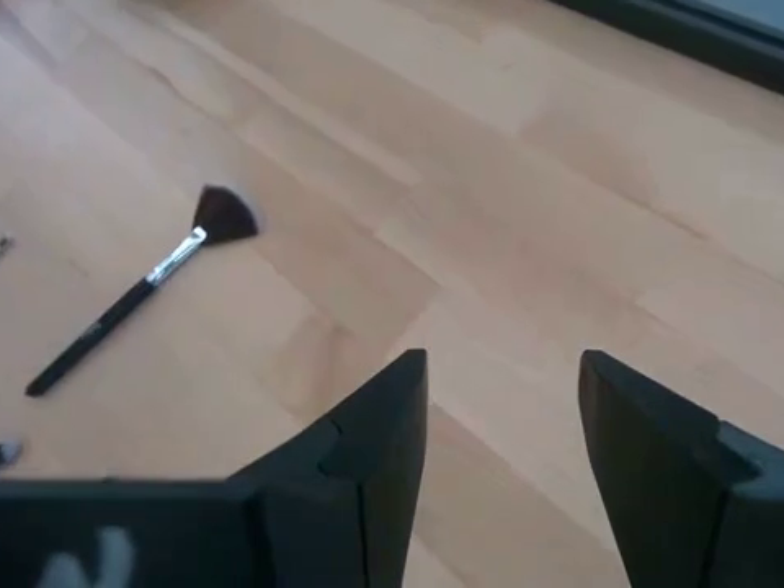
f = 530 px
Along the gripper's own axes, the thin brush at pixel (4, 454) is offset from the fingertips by 24.0 cm to the left, 11.4 cm down and 12.7 cm forward.
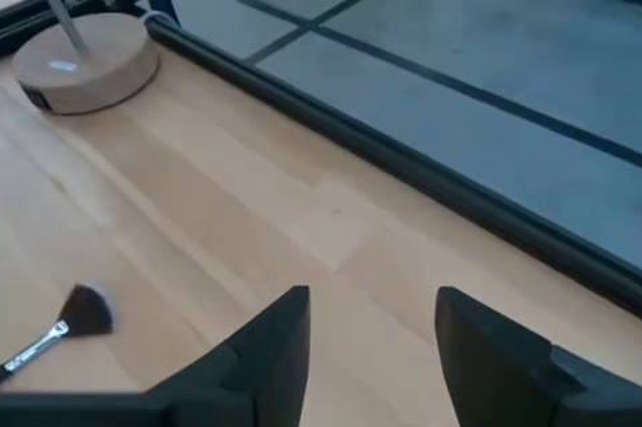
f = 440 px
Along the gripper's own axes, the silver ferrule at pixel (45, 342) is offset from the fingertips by 20.0 cm to the left, 10.7 cm down and 15.3 cm forward.
